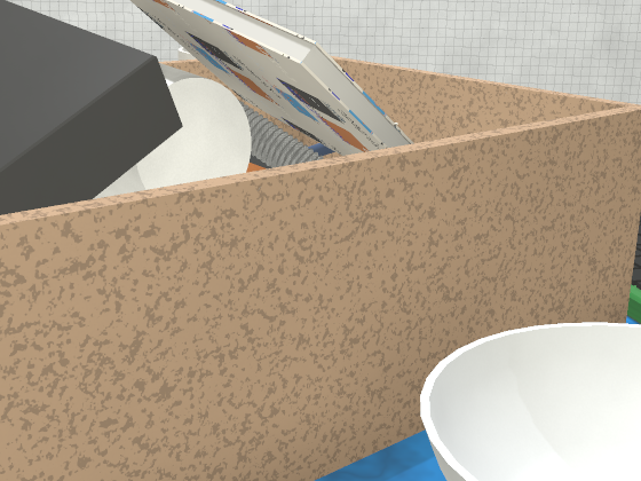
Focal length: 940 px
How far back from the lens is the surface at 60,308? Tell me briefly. The depth of the surface at 60,308 is 262 mm.
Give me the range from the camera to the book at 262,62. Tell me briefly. The book at 262,62 appears at a camera distance of 385 mm.
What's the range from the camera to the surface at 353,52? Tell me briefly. In camera coordinates, the surface at 353,52 has a depth of 1047 mm.
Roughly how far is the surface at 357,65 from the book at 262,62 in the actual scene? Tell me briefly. The real-world distance between the surface at 357,65 and the book at 262,62 is approximately 208 mm.
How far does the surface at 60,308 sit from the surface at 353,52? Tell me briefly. The estimated distance from the surface at 60,308 to the surface at 353,52 is 825 mm.
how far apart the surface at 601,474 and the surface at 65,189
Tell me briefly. The surface at 601,474 and the surface at 65,189 sit about 226 mm from each other.
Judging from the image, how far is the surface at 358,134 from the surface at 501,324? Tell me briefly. The distance of the surface at 358,134 from the surface at 501,324 is about 104 mm.
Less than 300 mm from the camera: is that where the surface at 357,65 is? no
